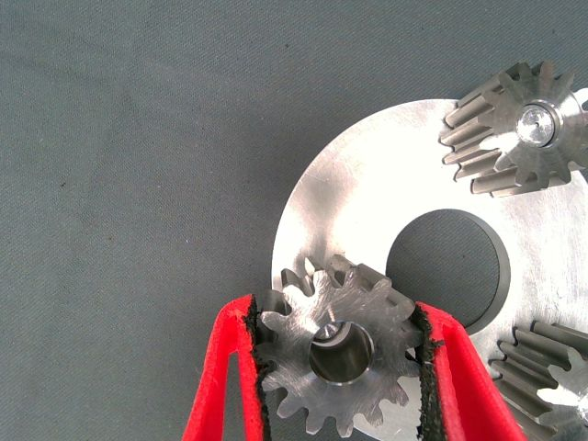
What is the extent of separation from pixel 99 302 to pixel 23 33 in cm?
10.5

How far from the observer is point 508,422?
6.6 cm

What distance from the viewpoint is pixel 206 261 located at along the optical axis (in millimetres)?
137

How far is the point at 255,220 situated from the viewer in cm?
13.9

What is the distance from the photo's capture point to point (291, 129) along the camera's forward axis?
0.141 m

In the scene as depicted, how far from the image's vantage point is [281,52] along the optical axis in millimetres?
142

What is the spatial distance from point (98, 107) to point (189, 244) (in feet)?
0.206

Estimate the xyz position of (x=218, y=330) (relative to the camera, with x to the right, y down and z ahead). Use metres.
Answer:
(-0.019, 0.024, 0.082)

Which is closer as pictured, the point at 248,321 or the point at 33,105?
the point at 248,321

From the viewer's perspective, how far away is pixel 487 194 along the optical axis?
13.7 centimetres

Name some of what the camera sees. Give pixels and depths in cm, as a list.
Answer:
- disc (368, 203): 13.6 cm

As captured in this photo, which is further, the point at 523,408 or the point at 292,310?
the point at 523,408

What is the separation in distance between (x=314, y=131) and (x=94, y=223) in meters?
0.092

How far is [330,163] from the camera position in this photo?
0.441 ft

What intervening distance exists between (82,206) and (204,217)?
1.80 inches

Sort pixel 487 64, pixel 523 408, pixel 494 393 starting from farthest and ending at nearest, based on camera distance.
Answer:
1. pixel 487 64
2. pixel 523 408
3. pixel 494 393

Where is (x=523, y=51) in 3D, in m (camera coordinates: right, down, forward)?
(0.095, -0.073, 0.150)

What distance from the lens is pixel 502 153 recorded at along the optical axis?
4.46 inches
